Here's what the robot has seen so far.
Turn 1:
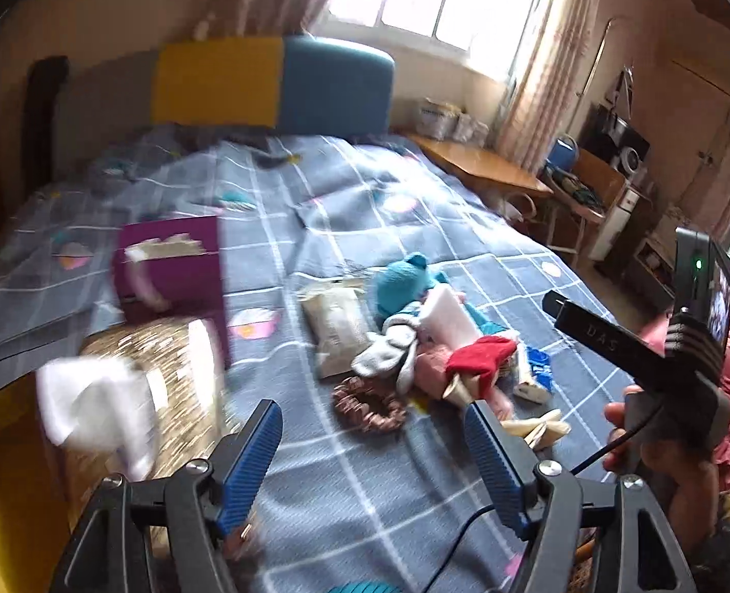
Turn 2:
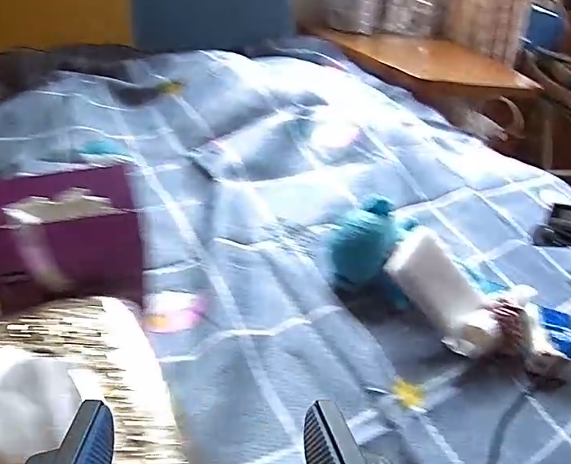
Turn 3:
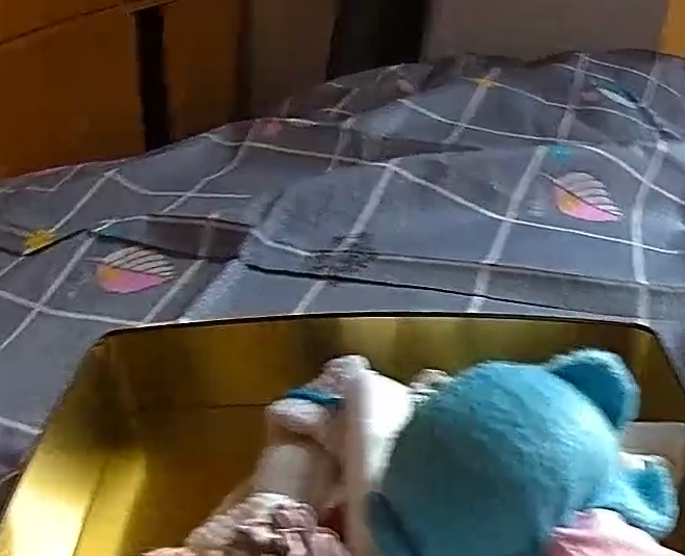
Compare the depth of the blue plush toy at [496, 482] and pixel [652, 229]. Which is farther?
pixel [652, 229]
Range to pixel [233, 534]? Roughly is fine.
around 17 cm
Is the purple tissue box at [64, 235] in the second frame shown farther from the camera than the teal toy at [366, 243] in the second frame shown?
no
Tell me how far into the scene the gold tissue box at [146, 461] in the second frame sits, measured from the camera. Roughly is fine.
around 18 cm
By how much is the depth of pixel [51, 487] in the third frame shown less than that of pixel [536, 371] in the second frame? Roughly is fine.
14 cm
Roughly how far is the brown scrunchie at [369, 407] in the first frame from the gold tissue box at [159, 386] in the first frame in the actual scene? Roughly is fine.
around 20 cm
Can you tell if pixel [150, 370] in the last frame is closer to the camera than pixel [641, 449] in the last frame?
no
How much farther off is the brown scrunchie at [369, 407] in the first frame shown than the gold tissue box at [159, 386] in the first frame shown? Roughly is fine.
around 14 cm
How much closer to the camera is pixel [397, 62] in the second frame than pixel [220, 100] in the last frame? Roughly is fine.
23 cm
